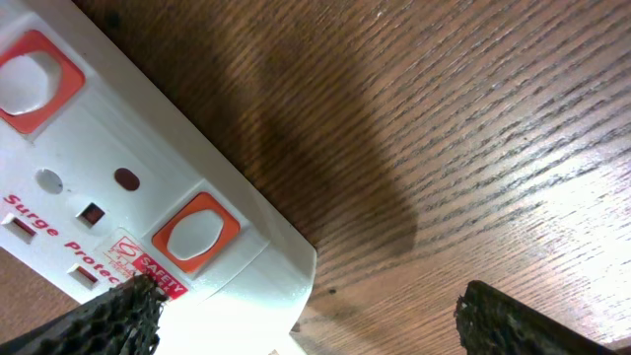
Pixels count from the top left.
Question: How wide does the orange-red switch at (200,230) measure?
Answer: 16 mm, roughly.

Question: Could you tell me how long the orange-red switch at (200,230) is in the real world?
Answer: Probably 22 mm.

